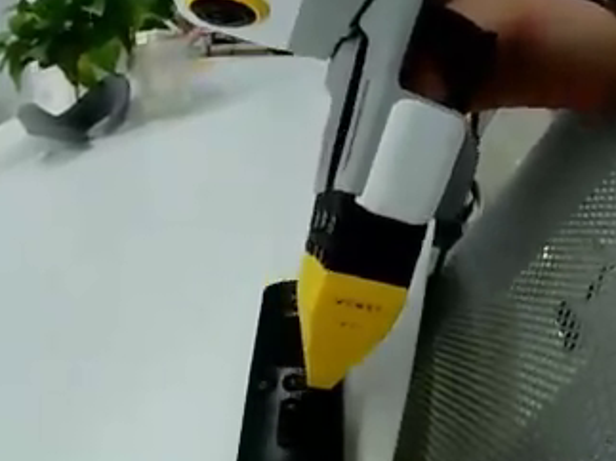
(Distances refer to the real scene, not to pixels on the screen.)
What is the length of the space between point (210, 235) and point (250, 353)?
0.12 metres

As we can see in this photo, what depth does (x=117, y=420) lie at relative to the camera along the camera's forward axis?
0.472ft

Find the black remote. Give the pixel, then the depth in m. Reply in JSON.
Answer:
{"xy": [285, 452], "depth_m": 0.118}

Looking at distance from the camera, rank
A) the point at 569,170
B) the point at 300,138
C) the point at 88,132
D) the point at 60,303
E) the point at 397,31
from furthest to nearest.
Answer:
the point at 88,132 → the point at 300,138 → the point at 60,303 → the point at 569,170 → the point at 397,31

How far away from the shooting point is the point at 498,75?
12.3cm

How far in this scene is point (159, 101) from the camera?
23.01 inches

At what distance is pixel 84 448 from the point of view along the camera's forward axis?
5.10 inches

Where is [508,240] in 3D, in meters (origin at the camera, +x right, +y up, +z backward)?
(0.098, -0.001, -0.182)

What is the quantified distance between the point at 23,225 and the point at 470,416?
0.38 metres

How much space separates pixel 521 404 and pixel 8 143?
870mm

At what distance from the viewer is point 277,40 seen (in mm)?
142

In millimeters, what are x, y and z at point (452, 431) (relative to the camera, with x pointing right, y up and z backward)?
(61, -79, -142)

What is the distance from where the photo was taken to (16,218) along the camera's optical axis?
32.1 cm

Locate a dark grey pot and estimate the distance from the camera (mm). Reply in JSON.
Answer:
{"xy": [105, 107], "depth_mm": 544}

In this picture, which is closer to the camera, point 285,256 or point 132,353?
point 132,353

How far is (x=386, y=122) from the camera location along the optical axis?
0.297ft

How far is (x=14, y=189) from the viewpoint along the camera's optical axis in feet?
1.29

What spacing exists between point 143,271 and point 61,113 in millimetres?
462

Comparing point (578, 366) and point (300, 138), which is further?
point (300, 138)
